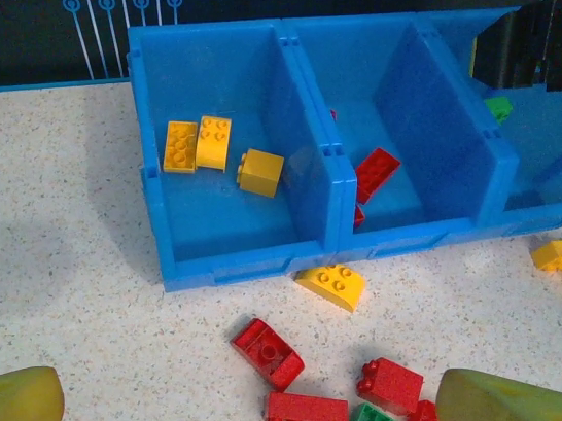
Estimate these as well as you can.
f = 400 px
**Question:** Suppose the yellow lego @ (341, 285) and the yellow brick @ (215, 128) switched positions. On which side of the yellow brick @ (215, 128) would the yellow lego @ (341, 285) then be, right or left?
**Answer:** Left.

**Question:** Drawing a vertical divider line midway between the yellow lego @ (341, 285) and the yellow brick @ (215, 128), which side of it is the yellow lego @ (341, 285) on, right or left?
**Answer:** Right.

**Question:** If objects were handed over in order from the top of the image to the bottom, which of the yellow lego @ (341, 285) or the yellow brick @ (215, 128) would be handed over first?
**Answer:** The yellow brick.

